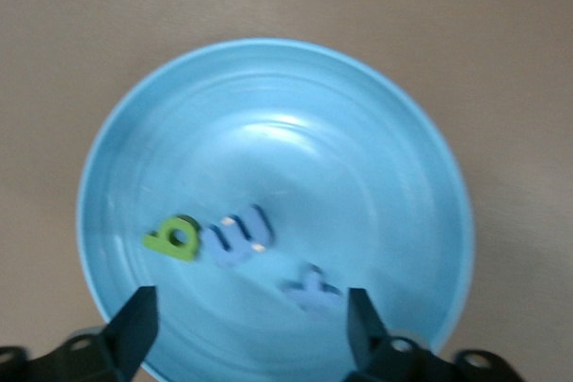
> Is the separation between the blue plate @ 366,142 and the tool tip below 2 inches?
no
